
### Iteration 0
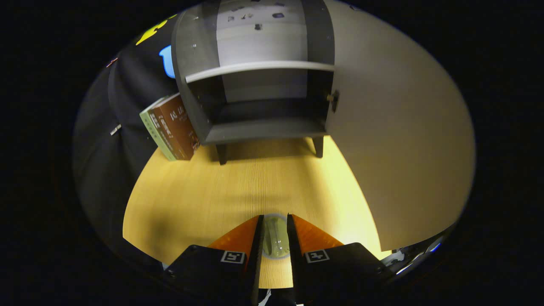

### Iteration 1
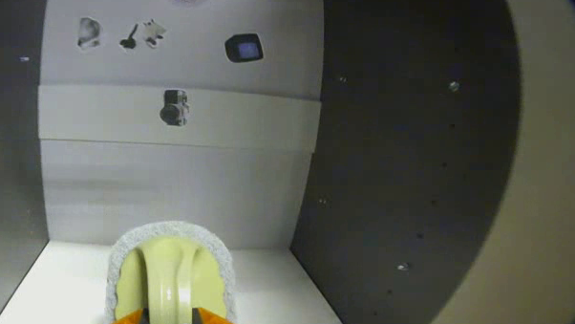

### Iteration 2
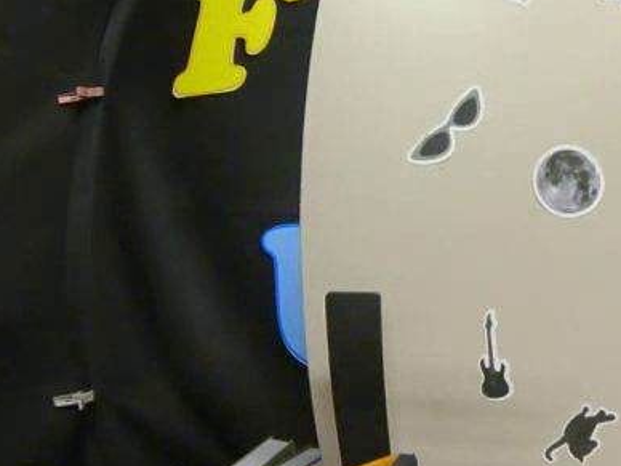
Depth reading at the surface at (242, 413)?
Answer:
0.888 meters
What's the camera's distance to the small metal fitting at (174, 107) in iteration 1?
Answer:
0.340 meters
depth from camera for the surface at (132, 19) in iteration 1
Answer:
0.296 meters
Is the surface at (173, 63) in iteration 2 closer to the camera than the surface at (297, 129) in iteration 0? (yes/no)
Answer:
no
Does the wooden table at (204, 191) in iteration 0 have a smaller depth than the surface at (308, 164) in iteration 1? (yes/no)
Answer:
yes
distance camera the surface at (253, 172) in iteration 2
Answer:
0.859 meters
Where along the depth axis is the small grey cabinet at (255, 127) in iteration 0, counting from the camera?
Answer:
0.382 meters
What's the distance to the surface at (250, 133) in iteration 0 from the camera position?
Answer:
0.358 meters
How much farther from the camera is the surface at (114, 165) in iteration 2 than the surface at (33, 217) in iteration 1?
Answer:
0.722 meters
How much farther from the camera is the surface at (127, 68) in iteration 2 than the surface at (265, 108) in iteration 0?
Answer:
0.515 meters
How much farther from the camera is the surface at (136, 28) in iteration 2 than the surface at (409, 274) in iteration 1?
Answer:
0.758 meters
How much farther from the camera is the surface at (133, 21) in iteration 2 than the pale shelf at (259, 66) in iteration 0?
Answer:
0.784 meters
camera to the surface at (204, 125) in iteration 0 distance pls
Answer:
0.341 meters
